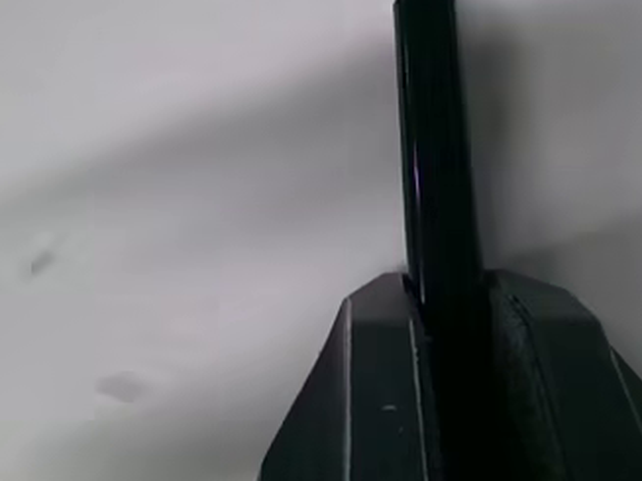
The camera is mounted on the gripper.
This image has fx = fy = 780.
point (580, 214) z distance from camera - 10.5 cm.
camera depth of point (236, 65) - 11.8 cm.
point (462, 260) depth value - 9.0 cm.
